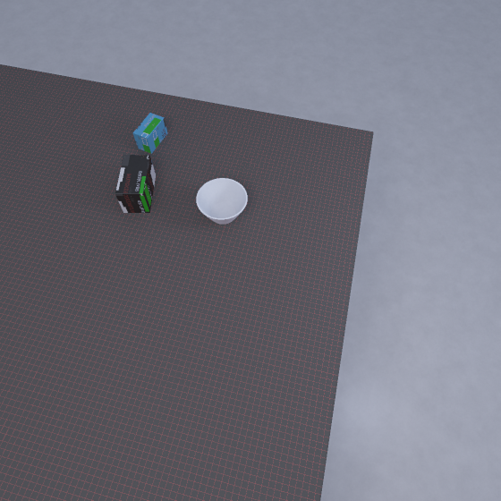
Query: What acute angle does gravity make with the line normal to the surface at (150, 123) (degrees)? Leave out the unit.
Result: 1
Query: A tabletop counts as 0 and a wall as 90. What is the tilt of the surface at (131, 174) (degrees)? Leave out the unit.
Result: 0
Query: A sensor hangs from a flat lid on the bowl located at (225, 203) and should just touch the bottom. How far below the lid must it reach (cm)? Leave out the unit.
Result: 4.9
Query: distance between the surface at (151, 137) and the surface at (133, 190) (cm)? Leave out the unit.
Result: 16.8
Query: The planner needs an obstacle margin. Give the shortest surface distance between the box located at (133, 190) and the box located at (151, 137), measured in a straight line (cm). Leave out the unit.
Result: 6.2
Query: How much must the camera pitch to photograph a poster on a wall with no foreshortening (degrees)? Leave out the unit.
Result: 61
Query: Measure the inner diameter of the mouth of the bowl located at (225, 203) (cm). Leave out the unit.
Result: 9.6
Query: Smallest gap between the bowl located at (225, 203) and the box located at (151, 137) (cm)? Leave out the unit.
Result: 18.3
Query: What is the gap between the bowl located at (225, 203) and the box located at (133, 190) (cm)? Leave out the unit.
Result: 10.2
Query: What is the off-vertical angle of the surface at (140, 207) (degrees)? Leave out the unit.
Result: 0
